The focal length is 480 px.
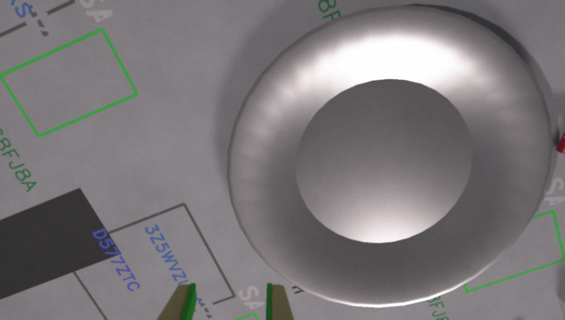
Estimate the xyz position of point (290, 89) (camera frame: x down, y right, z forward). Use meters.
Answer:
(-0.044, 0.005, 0.294)

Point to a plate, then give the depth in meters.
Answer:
(389, 156), 0.320 meters

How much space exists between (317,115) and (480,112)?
0.105 metres

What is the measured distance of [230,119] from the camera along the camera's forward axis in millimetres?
315

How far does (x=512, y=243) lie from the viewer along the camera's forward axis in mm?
328

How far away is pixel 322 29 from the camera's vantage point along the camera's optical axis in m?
0.276

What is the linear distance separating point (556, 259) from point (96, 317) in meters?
0.355

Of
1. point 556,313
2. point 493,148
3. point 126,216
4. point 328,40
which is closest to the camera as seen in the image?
point 328,40

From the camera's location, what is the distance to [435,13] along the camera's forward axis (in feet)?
0.895

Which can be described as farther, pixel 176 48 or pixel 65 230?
pixel 65 230

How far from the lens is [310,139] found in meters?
0.316

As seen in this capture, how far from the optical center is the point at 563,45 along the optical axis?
0.298 meters

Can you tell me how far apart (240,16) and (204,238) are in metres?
0.159

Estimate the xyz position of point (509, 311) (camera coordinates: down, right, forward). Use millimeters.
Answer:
(119, 178, 373)

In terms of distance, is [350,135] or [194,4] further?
[350,135]

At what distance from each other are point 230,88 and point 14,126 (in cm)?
14.7

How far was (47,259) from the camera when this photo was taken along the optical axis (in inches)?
13.90

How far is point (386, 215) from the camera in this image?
33.7 cm
